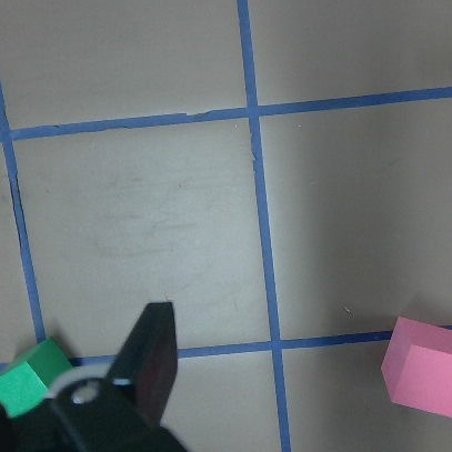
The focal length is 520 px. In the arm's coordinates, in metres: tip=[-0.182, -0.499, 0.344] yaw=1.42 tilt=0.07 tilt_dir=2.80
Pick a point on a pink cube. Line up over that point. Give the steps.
Pink cube: pixel (425, 369)
Going straight down, the gripper lands at: (309, 173)
Offset right in the picture ≈ 0.101 m
Offset up in the picture ≈ -0.173 m
Picture right, in the arm's axes = (cos(yaw), sin(yaw)) = (cos(1.42), sin(1.42)) = (0.150, 0.989)
Picture up, in the arm's axes = (-sin(yaw), cos(yaw)) = (-0.989, 0.150)
Move = offset right · picture right + offset up · picture up = 0.101 · (0.150, 0.989) + (-0.173) · (-0.989, 0.150) = (0.186, 0.074) m
New position = tip + move = (-0.182, -0.499) + (0.186, 0.074) = (0.004, -0.425) m
Length of the move = √(0.186² + 0.074²) = 0.200 m
Lined up before the move (within 0.02 m)? 0.200 ≥ 0.02, so no
